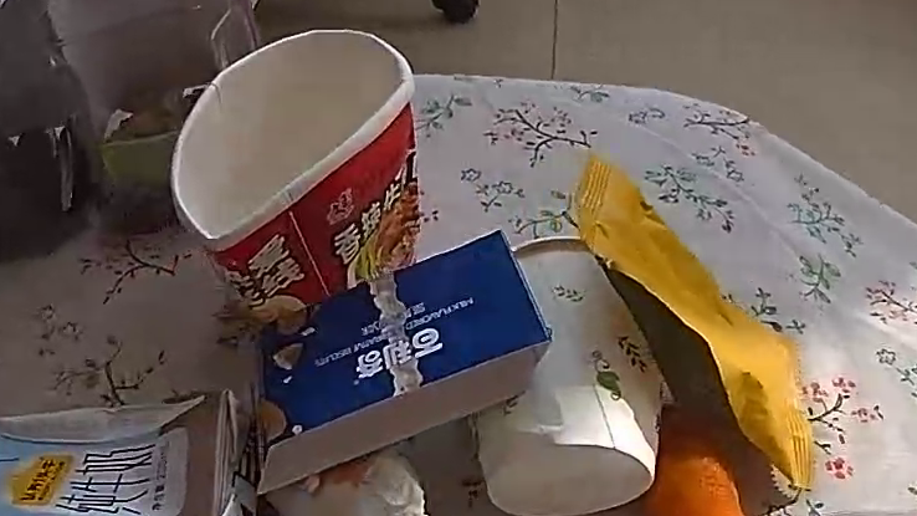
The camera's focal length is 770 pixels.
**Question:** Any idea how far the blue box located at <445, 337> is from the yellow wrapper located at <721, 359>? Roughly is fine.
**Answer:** 8 centimeters

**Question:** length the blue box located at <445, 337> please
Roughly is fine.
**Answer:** 9 centimeters

